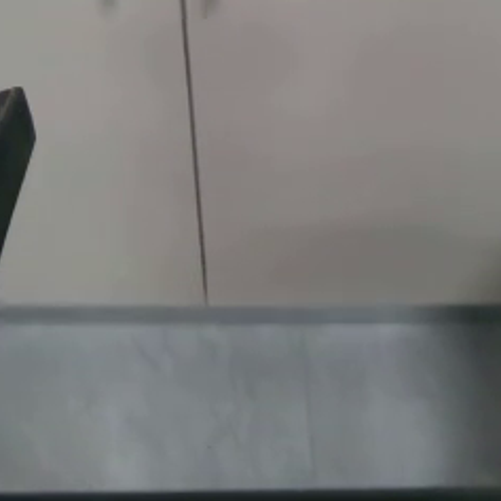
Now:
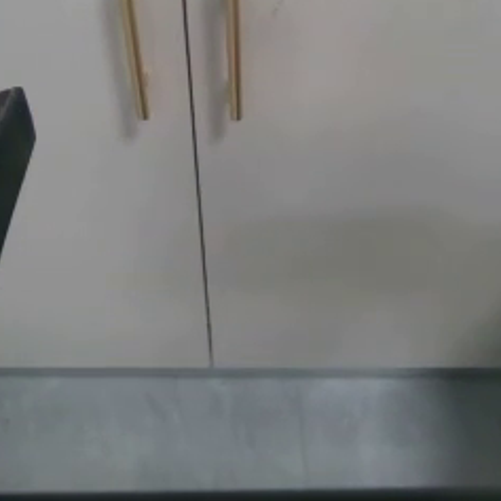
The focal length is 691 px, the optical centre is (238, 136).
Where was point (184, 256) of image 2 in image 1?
[174, 164]
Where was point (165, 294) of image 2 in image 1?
[153, 213]
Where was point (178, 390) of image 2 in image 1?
[170, 337]
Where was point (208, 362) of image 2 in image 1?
[202, 299]
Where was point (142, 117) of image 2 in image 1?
out of view
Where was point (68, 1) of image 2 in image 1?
out of view
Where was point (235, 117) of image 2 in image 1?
out of view
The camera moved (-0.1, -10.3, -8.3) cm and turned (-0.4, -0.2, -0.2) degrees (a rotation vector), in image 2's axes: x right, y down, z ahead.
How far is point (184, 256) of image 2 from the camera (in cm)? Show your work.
Same point in image 1: (174, 164)
Lens distortion: small
Without the rotation = (174, 164) rotated by (0.4, 0.2, 0.2) degrees = (176, 159)
Parallax in y = 159 - 256 = -97 px
Pixels from centre = 159 - 136 = 23 px
Depth = (focal length × move down - pixels from centre × move ahead) / parallax = (691 × (-10.3) - 23 × (-8.3)) / (-97) = (-7117.3 - (-190.9)) / (-97) = -6926.4 / (-97) = 71.4 cm
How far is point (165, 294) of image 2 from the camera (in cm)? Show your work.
Same point in image 1: (153, 213)
Lens distortion: small
Without the rotation = (153, 213) rotated by (0.4, 0.2, 0.2) degrees = (155, 208)
Parallax in y = 208 - 294 = -86 px
Pixels from centre = 208 - 136 = 72 px
Depth = (focal length × move down - pixels from centre × move ahead) / parallax = (691 × (-10.3) - 72 × (-8.3)) / (-86) = (-7117.3 - (-597.6)) / (-86) = -6519.7 / (-86) = 75.8 cm
